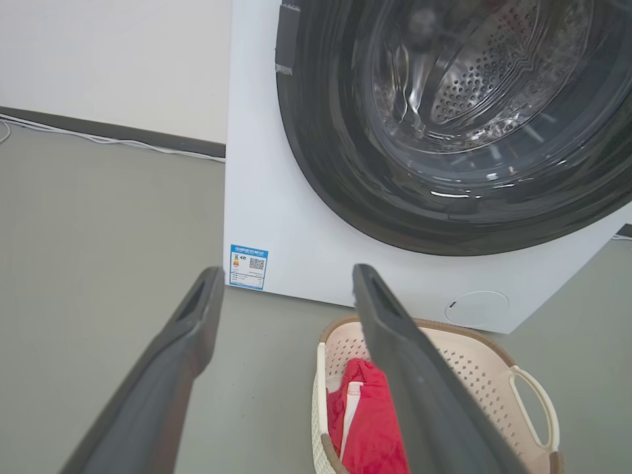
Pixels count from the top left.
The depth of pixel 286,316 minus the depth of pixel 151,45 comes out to -9.0 inches.
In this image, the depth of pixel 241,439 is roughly 17.9 inches.
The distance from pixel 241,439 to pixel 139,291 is 13.1 inches.
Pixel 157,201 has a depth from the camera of 31.9 inches.
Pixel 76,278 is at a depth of 23.4 inches.
